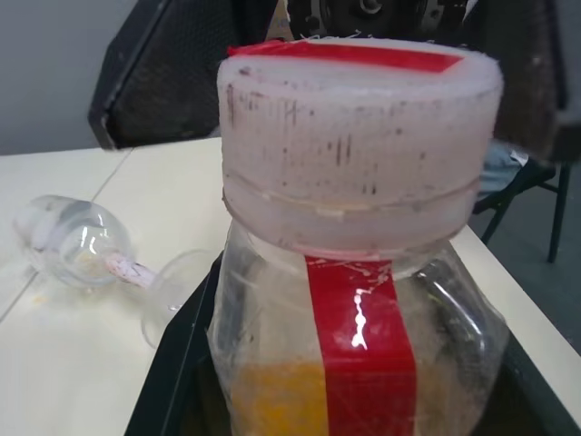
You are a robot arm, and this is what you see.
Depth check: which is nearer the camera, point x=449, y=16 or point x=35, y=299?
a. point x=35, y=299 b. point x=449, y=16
b

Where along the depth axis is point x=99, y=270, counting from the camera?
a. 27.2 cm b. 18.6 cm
a

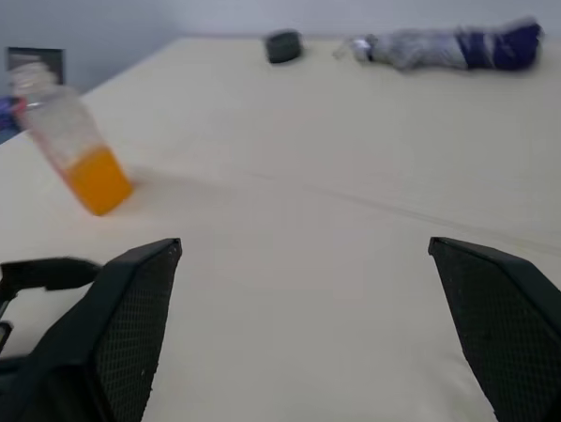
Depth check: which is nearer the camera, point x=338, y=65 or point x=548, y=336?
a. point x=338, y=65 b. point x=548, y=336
b

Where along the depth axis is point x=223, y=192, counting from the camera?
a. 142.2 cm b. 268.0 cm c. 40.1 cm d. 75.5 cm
c

